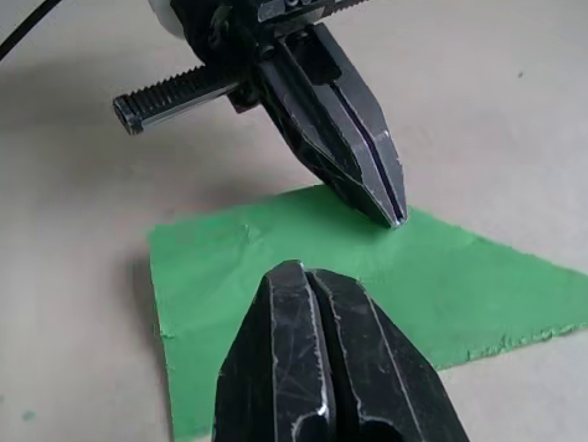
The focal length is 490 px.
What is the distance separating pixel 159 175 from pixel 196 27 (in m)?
0.065

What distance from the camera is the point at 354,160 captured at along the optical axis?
157 mm

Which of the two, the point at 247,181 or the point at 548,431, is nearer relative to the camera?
the point at 548,431

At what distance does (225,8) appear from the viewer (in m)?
0.155

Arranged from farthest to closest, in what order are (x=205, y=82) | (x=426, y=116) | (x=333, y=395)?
(x=426, y=116), (x=205, y=82), (x=333, y=395)

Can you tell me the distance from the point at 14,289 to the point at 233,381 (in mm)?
141

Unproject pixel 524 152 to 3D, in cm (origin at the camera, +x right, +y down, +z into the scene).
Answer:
(9.0, -2.7, 19.3)

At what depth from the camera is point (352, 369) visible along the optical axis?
0.208 ft

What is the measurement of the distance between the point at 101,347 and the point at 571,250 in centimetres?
15.4

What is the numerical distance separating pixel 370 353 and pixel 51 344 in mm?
127

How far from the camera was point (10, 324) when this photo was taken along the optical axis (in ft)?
0.533

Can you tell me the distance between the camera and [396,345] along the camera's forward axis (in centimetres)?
7.1

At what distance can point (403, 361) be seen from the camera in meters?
0.068

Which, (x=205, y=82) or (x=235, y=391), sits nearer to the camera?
(x=235, y=391)

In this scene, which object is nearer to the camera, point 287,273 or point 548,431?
point 287,273

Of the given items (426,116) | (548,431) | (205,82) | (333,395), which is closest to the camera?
(333,395)

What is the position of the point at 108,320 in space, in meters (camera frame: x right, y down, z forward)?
(-0.061, 0.033, 0.157)

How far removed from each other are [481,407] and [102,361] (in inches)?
4.38

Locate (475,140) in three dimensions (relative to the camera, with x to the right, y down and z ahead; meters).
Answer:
(0.074, -0.033, 0.200)

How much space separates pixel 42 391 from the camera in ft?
0.474

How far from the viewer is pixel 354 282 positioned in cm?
8.5

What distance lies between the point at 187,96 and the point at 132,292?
0.069 metres

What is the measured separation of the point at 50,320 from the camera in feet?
0.526
